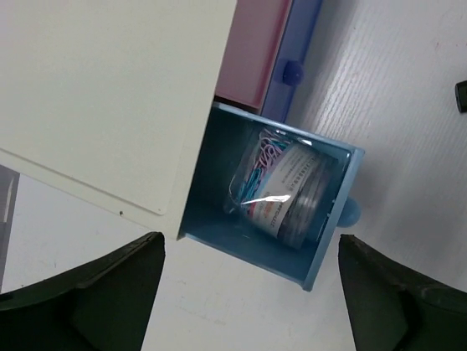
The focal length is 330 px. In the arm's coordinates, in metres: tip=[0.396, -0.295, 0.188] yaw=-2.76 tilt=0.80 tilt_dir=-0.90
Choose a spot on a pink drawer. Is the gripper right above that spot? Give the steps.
Pink drawer: pixel (259, 21)
Where the gripper would land: (270, 225)
Gap right in the image ~ -0.010 m
Gap up in the image ~ 0.115 m
Image right, in the arm's axes = (cos(yaw), sin(yaw)) = (cos(-2.76), sin(-2.76)) = (-0.928, -0.372)
Image up, in the arm's axes = (-sin(yaw), cos(yaw)) = (0.372, -0.928)
Move = gap right * image right + gap up * image up = -0.010 * (-0.928, -0.372) + 0.115 * (0.372, -0.928) = (0.052, -0.103) m
Goal = tip + move = (0.396, -0.295) + (0.052, -0.103) = (0.448, -0.398) m
Length of the move = sqrt(0.052**2 + (-0.103)**2) = 0.115 m
Lined up (within 0.02 m)? 0.115 >= 0.02, so no
